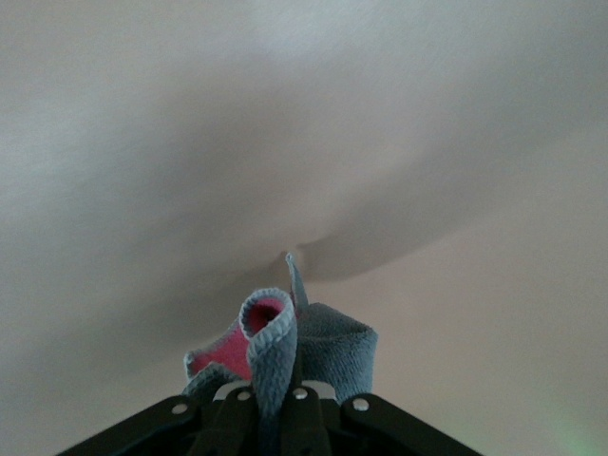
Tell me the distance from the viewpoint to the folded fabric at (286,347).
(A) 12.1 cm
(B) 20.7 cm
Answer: (A)
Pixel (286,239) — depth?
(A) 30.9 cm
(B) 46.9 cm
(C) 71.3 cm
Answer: (A)
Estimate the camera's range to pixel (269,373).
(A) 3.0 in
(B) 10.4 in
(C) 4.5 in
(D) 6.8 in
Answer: (C)
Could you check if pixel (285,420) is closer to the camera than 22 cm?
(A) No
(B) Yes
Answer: (B)
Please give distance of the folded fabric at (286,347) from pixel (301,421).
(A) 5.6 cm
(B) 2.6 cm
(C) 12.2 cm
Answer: (B)
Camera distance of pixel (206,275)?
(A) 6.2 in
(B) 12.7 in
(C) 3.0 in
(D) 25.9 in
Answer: (B)
